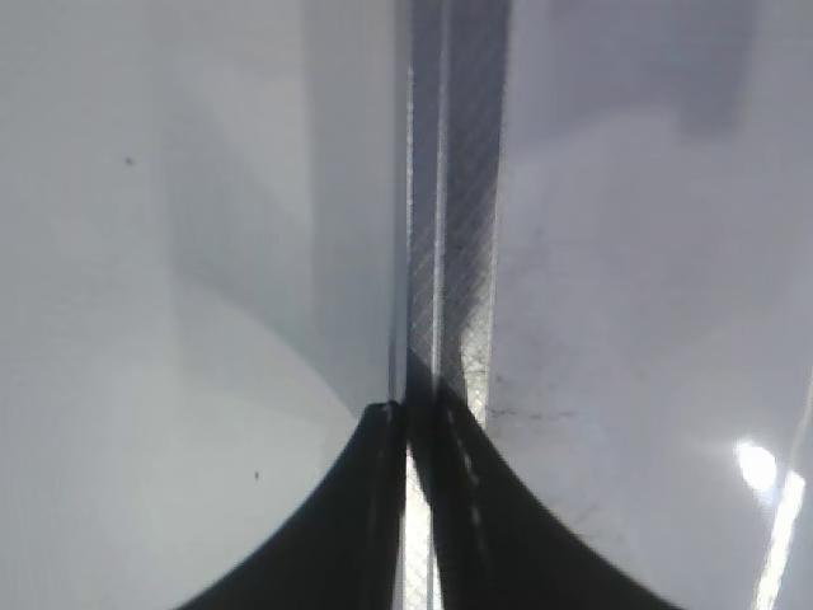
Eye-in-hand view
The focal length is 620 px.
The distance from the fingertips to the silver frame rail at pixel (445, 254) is 1.6 in.
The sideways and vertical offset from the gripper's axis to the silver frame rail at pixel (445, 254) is 0.2 in to the right and 1.6 in up.
